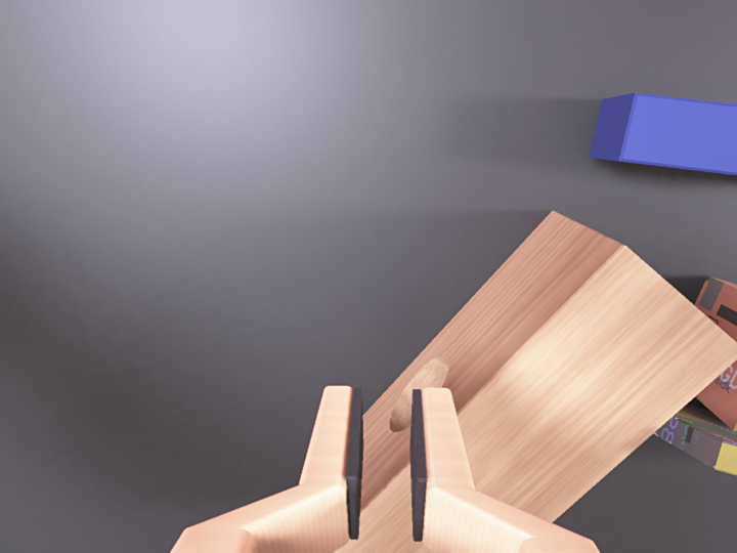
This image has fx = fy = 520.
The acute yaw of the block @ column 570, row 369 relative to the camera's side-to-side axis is 51°.
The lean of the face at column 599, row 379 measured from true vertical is 90°.
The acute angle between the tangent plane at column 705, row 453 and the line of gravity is 0°.
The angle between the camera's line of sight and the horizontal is 75°.
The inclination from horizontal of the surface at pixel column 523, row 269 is 90°.
